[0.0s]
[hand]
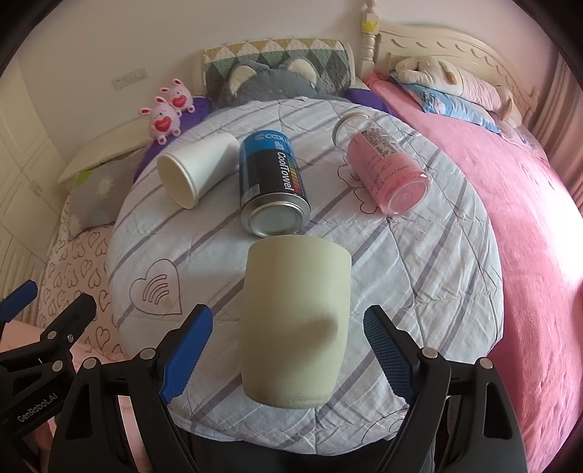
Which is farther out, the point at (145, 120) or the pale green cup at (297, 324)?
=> point at (145, 120)
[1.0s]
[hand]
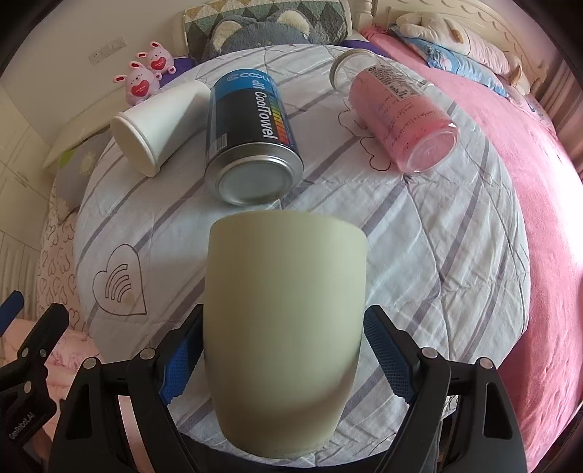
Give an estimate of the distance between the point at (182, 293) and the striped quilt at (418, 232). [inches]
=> 7.2
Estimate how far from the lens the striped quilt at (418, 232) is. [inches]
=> 6.0
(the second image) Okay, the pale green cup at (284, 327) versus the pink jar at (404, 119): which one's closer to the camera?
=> pale green cup
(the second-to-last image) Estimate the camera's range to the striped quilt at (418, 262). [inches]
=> 8.2
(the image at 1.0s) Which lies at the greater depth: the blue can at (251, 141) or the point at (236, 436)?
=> blue can at (251, 141)
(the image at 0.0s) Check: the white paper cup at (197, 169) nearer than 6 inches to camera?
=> no
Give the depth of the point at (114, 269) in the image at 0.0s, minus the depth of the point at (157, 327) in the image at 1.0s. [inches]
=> 3.1
